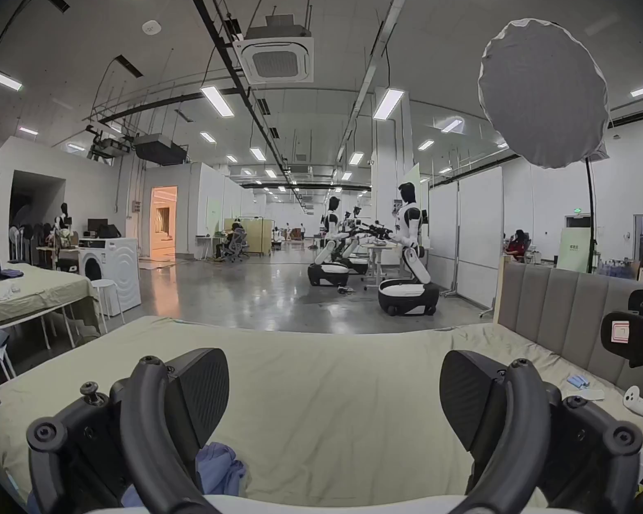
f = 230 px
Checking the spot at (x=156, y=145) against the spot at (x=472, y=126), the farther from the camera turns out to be the spot at (x=472, y=126).
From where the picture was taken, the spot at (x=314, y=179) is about 8.57 m away.
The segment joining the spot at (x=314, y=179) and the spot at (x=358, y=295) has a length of 6.33 m.
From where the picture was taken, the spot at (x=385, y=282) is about 2.77 m away.
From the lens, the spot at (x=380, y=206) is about 5.90 m away.
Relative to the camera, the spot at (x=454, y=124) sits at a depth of 6.11 m.
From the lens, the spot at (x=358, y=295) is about 3.39 m away.
